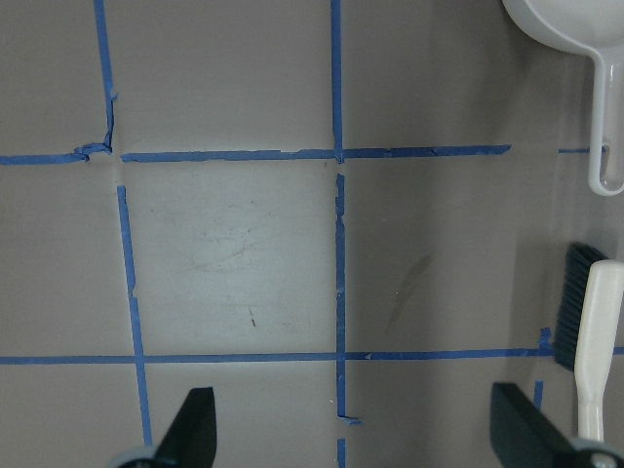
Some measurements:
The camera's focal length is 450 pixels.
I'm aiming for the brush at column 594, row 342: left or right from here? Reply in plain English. The lateral correction needed for the brush at column 594, row 342 is to the right.
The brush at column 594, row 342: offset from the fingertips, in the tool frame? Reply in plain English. Measured from the fingertips in the end effector's frame, the brush at column 594, row 342 lies 28.0 cm to the right, 9.1 cm down and 31.0 cm forward.
